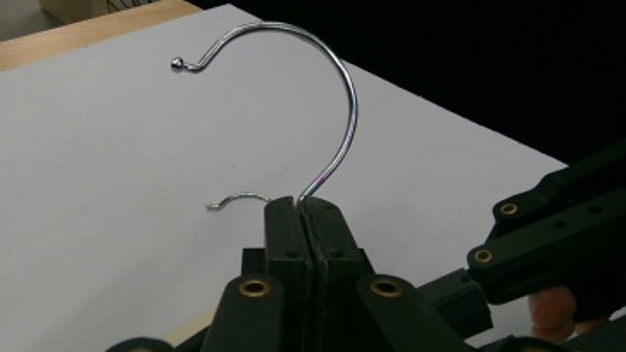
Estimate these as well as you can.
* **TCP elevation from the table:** 9.9 cm.
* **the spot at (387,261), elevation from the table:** 0.0 cm.
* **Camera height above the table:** 18.8 cm.
